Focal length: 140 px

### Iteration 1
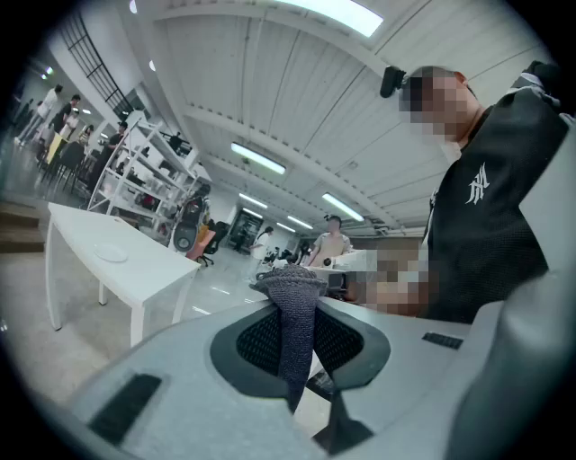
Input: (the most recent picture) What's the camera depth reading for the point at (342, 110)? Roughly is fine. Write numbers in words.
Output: One hundred forty-four centimetres

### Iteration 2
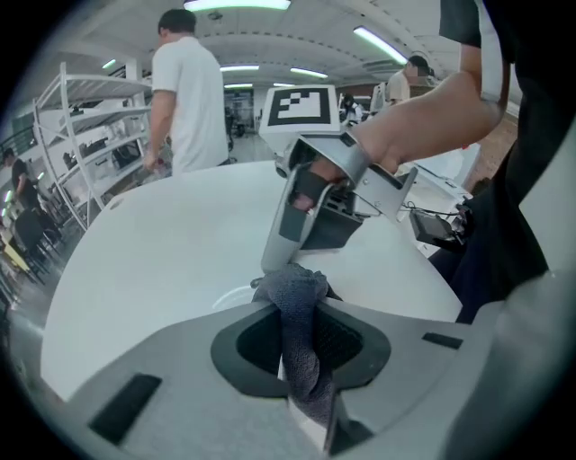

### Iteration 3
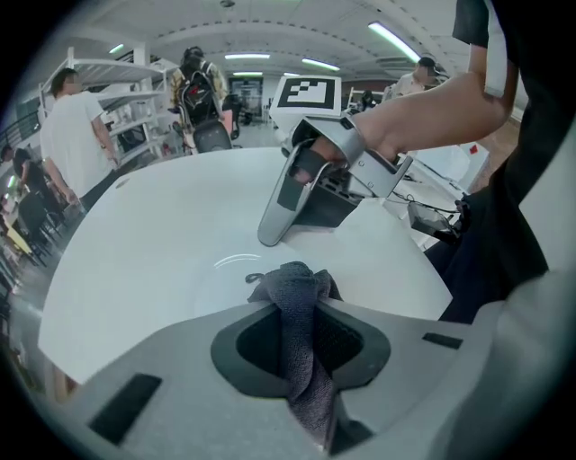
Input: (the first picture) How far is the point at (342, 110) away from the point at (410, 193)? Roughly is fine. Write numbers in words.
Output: Two hundred eleven centimetres
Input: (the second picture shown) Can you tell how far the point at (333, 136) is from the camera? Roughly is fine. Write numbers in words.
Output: Ten centimetres
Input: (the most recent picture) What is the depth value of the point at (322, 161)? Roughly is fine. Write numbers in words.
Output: Twelve centimetres
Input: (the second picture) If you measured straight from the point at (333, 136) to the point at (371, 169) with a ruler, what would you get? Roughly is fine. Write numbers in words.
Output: Five centimetres
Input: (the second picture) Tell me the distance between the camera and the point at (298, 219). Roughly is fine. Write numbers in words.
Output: Eleven centimetres
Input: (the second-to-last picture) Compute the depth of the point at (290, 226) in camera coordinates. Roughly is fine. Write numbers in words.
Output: Eleven centimetres
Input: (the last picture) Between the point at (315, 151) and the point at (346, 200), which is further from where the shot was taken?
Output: The point at (346, 200)
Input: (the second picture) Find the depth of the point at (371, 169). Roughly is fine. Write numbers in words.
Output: Eleven centimetres
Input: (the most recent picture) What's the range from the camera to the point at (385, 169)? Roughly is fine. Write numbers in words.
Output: Twelve centimetres
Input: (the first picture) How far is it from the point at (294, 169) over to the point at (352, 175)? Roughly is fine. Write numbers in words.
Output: One hundred forty-four centimetres
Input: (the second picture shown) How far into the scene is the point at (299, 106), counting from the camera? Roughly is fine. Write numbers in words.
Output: Ten centimetres
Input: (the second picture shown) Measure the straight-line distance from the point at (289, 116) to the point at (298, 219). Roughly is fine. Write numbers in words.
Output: Nine centimetres
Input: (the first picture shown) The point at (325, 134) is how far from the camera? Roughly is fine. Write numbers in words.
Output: One hundred ninety-six centimetres
